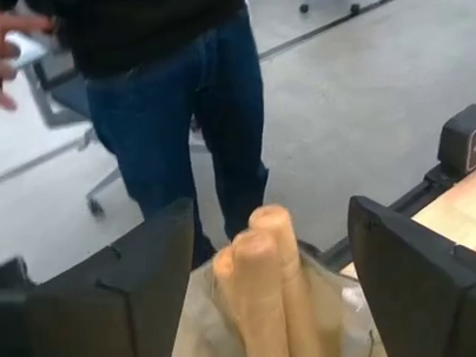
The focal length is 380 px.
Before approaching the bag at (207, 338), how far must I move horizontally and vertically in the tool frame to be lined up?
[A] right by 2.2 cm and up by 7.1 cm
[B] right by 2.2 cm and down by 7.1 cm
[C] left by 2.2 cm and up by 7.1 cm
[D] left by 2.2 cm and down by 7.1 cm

[D] left by 2.2 cm and down by 7.1 cm

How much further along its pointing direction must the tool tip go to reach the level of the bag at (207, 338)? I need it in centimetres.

2.1 cm.

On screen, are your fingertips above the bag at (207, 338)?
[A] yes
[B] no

[A] yes

